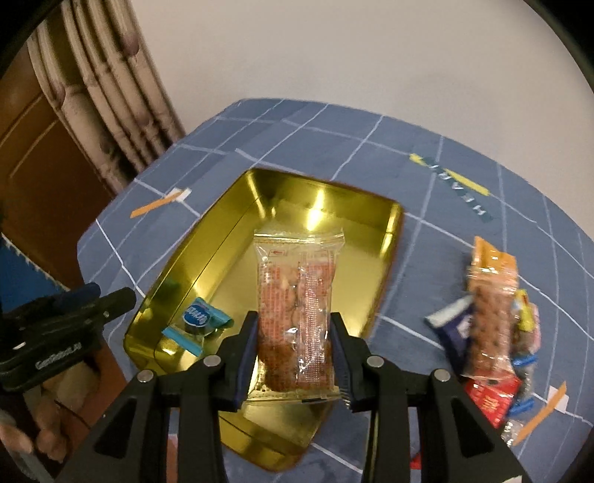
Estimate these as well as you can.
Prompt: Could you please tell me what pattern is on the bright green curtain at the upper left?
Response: The curtain is beige-brown, not green.

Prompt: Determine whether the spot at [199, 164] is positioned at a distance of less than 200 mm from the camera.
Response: no

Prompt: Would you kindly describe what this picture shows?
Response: A black gripper holds a clear-wrapped snack above a gold tray on a blue table with white lines, with more colourful packets on the right.

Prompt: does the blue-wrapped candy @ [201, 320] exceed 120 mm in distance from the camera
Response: yes

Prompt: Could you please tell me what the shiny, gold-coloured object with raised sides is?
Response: It is a metallic tray or shallow box.

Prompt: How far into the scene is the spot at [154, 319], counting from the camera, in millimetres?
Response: 184 mm

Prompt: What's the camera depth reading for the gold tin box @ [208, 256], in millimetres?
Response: 235 mm

